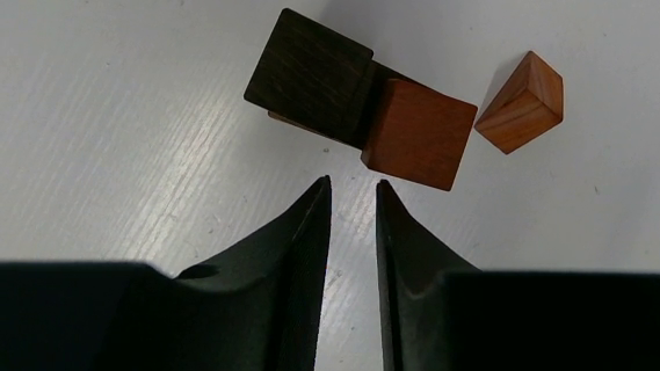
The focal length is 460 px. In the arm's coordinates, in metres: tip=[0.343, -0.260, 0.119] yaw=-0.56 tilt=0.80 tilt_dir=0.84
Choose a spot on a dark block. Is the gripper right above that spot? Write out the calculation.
Dark block: pixel (313, 75)
Where the gripper would land: (327, 145)
Gap right in the image ≈ -0.013 m
Gap up in the image ≈ 0.036 m
Image right, in the arm's axes = (cos(yaw), sin(yaw)) = (cos(-0.56), sin(-0.56)) = (0.847, -0.531)
Image up, in the arm's axes = (-sin(yaw), cos(yaw)) = (0.531, 0.847)
Move = gap right · image right + gap up · image up = -0.013 · (0.847, -0.531) + 0.036 · (0.531, 0.847) = (0.008, 0.037) m
New position = tip + move = (0.343, -0.260) + (0.008, 0.037) = (0.351, -0.223) m
Length of the move = √(0.008² + 0.037²) = 0.038 m
Lined up (within 0.02 m)? 0.038 ≥ 0.02, so no
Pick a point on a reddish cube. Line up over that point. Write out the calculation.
Reddish cube: pixel (418, 133)
Where the gripper would land: (327, 145)
Gap right in the image ≈ 0.020 m
Gap up in the image ≈ 0.019 m
Image right, in the arm's axes = (cos(yaw), sin(yaw)) = (cos(-0.56), sin(-0.56)) = (0.847, -0.531)
Image up, in the arm's axes = (-sin(yaw), cos(yaw)) = (0.531, 0.847)
Move = gap right · image right + gap up · image up = 0.020 · (0.847, -0.531) + 0.019 · (0.531, 0.847) = (0.027, 0.005) m
New position = tip + move = (0.343, -0.260) + (0.027, 0.005) = (0.370, -0.255) m
Length of the move = √(0.027² + 0.005²) = 0.027 m
Lined up to begin with (within 0.02 m)? 0.027 ≥ 0.02, so no
